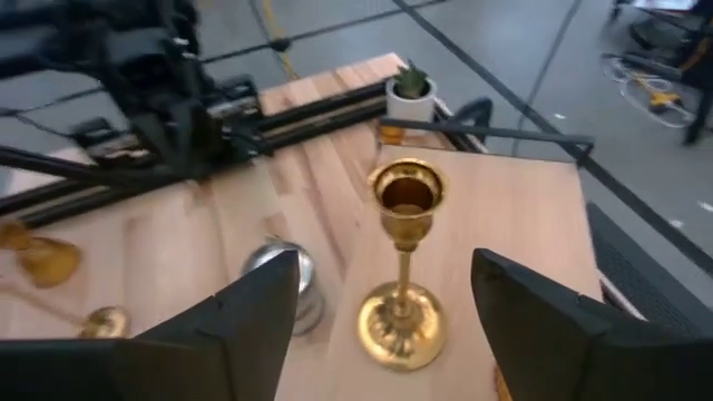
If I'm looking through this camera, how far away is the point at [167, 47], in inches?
13.2 inches
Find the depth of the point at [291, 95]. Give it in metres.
0.709 metres
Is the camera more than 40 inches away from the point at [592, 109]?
Yes
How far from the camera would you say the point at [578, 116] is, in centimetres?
184.2 centimetres
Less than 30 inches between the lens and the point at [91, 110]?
No
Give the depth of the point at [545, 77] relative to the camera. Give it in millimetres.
2071 millimetres
